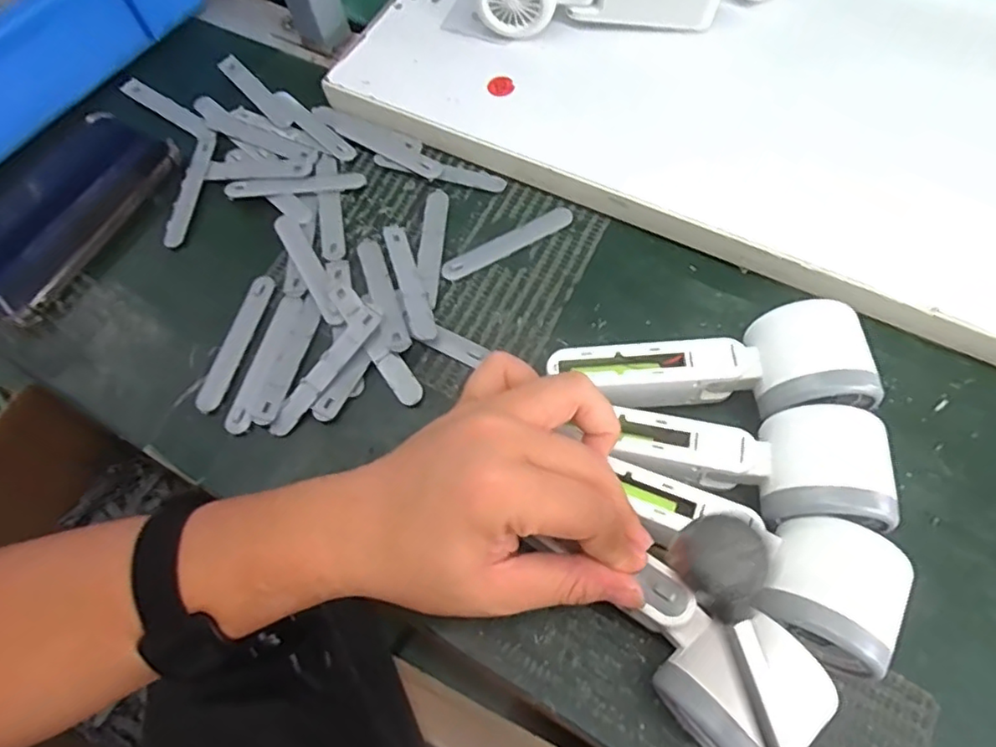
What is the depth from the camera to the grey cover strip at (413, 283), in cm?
39.3
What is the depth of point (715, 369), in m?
0.312
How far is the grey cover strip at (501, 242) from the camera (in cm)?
40.4
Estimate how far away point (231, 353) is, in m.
0.389
